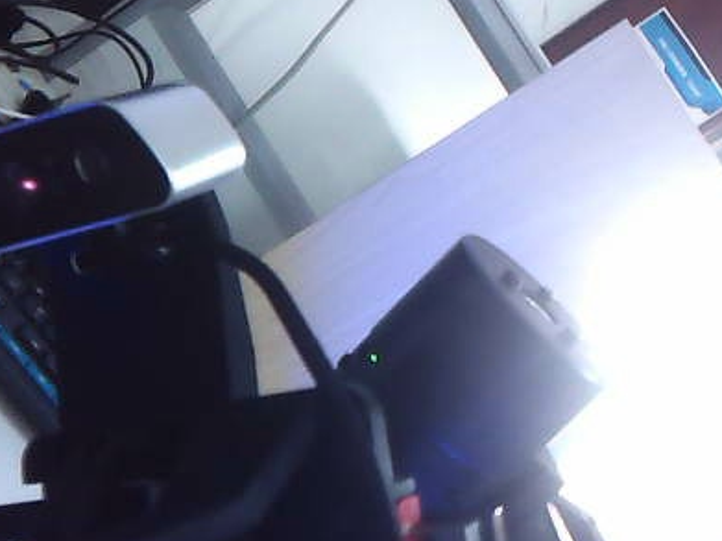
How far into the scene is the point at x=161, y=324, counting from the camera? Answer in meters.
0.194m from the camera.
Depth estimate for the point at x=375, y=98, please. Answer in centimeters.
Around 83.6cm.
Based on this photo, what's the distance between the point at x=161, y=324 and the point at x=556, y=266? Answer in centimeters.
Looks like 52.9cm.
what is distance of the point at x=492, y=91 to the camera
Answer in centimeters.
Roughly 80.8cm from the viewpoint.
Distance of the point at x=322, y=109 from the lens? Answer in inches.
That's 33.4in.
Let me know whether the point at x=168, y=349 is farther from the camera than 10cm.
yes
